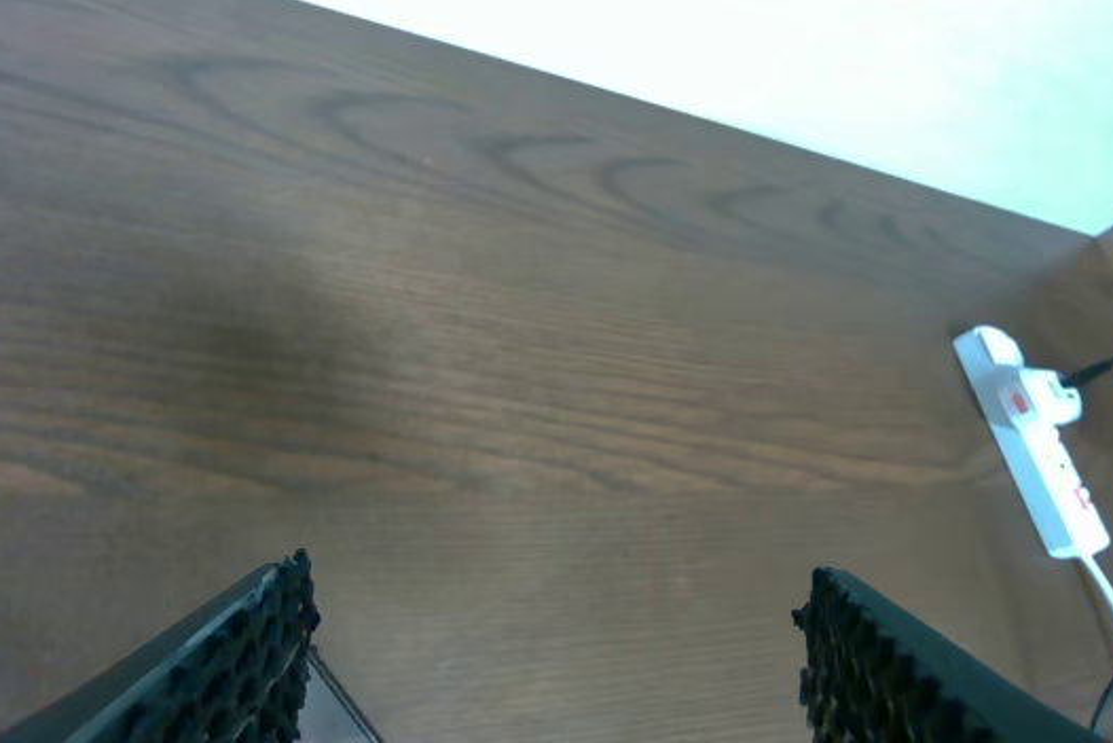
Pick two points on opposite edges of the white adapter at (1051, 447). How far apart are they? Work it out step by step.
Actual size: about 20.1 cm
Endpoints: (996, 328), (1099, 550)
Size in pixels = sqrt((1099 - 996)^2 + (550 - 328)^2) = 245 px
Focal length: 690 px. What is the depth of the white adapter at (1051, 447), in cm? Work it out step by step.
Distance = focal length * actual size / size in pixels = 690 * 20.1 / 245 = 56.6 cm
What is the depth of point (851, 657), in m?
0.08
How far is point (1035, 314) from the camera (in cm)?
74.9
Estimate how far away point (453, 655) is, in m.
0.32
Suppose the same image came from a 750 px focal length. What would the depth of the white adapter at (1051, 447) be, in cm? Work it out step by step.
Distance = focal length * actual size / size in pixels = 750 * 20.1 / 245 = 61.5 cm
